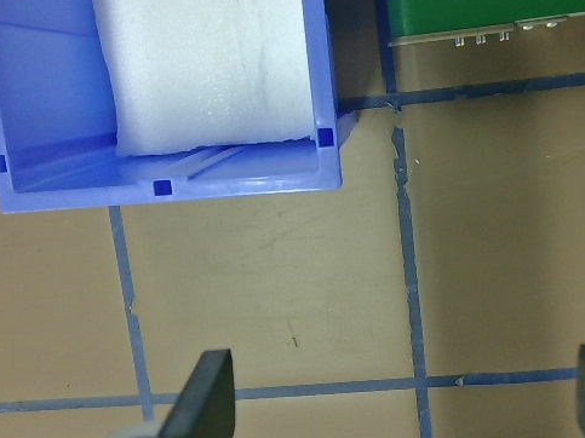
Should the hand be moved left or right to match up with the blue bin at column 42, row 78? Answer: My answer: left.
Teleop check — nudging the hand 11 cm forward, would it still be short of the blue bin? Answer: yes
